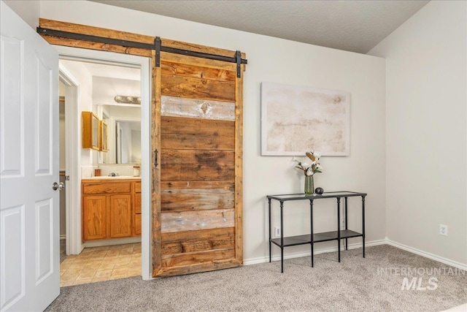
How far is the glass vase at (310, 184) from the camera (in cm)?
304.9
